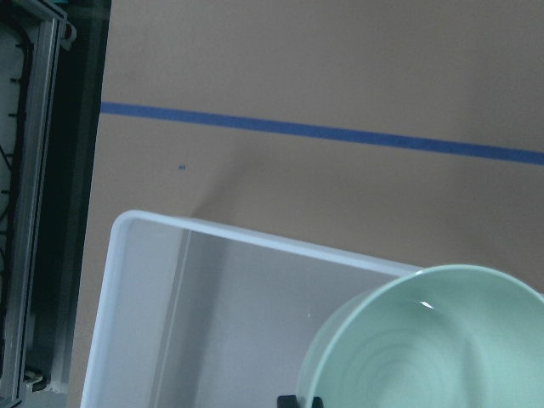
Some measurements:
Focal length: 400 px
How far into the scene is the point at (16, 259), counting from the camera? 116.0 centimeters.
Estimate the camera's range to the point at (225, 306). 33.1 centimeters.
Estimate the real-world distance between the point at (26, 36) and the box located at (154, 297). 114.5 centimeters.
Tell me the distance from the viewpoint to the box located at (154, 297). 33.2 centimeters.
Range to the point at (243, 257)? 32.8 centimeters.
